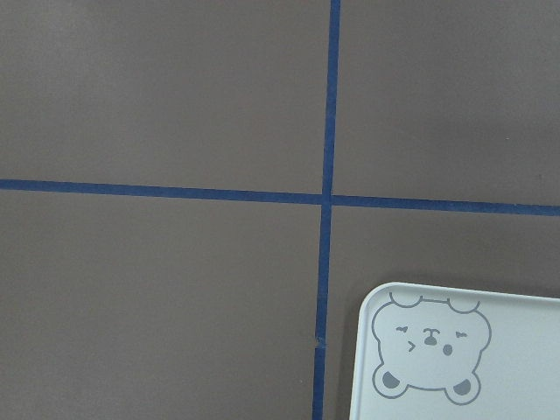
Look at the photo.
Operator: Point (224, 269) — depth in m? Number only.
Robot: 0.394
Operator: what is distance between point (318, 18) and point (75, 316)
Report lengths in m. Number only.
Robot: 0.375
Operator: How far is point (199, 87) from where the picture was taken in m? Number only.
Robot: 0.401
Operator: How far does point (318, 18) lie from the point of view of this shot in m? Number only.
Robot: 0.403
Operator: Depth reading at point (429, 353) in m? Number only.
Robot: 0.388
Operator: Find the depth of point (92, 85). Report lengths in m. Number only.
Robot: 0.401
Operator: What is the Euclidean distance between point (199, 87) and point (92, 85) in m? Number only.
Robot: 0.105
